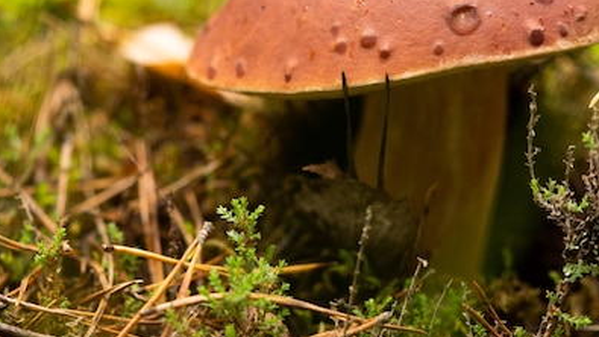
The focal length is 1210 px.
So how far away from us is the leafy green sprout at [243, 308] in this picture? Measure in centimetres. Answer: 21.0 centimetres, roughly.
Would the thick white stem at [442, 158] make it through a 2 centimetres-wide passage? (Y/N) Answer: N
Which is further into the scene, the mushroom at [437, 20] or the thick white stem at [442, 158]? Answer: The thick white stem is further.
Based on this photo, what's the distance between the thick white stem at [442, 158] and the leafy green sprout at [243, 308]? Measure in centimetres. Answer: roughly 7.5 centimetres
